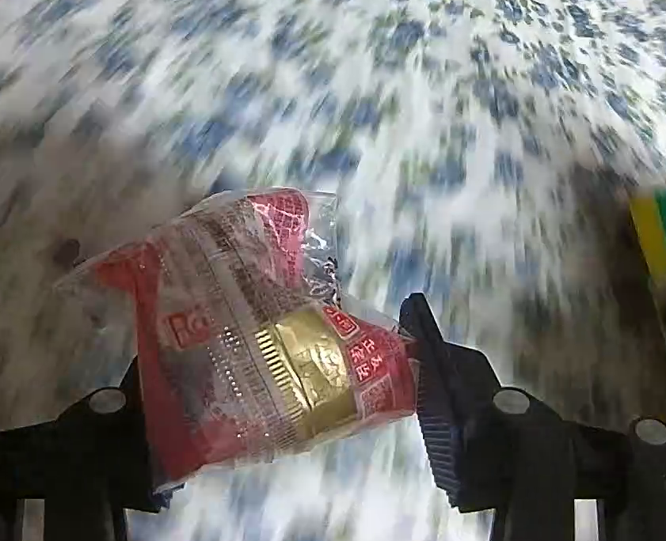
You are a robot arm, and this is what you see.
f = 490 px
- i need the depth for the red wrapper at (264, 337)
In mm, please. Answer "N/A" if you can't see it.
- 78mm.
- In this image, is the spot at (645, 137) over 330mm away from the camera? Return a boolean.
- false
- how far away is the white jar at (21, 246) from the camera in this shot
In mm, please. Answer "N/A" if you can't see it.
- N/A
